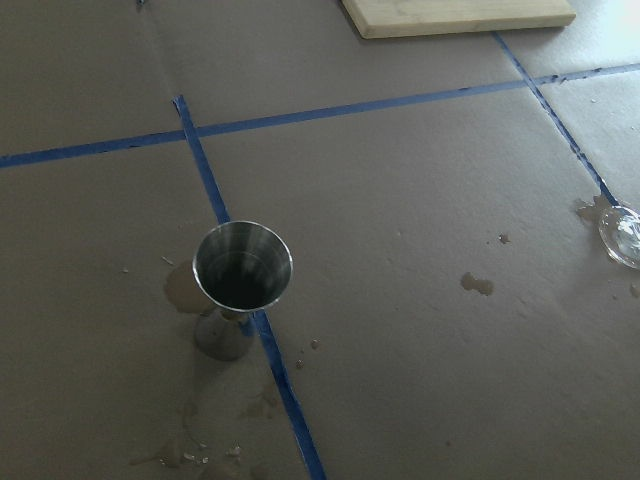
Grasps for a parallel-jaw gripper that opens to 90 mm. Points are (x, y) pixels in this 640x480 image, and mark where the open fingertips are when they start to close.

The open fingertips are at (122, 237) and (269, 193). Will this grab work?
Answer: No

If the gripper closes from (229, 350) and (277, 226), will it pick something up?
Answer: Yes

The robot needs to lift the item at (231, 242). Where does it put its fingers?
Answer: [[160, 312], [302, 245]]

